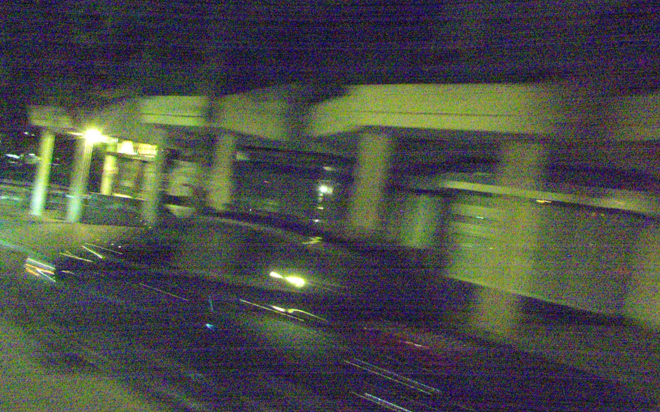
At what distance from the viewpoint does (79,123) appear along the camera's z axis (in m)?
11.6

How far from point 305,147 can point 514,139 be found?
477 cm

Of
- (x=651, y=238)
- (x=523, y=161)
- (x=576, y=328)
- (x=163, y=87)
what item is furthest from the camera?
(x=163, y=87)

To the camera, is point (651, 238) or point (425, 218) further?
point (425, 218)

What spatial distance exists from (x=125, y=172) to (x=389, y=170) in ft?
30.1

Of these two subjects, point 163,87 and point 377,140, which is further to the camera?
point 163,87

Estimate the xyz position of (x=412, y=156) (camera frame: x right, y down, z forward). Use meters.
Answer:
(2.05, -1.19, 10.16)

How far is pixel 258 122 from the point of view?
870 centimetres

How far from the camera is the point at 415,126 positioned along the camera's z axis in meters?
6.07

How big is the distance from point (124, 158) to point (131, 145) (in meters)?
0.70

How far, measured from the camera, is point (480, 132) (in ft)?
18.3

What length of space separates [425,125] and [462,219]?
261 cm

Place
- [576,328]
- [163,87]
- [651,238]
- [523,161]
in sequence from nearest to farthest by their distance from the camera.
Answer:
[523,161] → [576,328] → [651,238] → [163,87]

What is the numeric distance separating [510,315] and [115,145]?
13103mm

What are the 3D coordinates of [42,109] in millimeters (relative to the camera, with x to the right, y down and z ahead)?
(-8563, -2756, 12504)

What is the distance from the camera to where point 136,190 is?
43.9 feet

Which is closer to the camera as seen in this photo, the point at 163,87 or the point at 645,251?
the point at 645,251

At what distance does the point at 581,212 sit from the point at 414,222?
3.99 m

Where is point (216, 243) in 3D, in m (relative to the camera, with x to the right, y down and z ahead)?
(-0.76, 0.24, 2.77)

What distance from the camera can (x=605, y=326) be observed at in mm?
6337

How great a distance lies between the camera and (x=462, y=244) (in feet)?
25.7

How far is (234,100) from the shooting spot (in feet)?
27.8

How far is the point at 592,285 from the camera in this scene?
666 centimetres
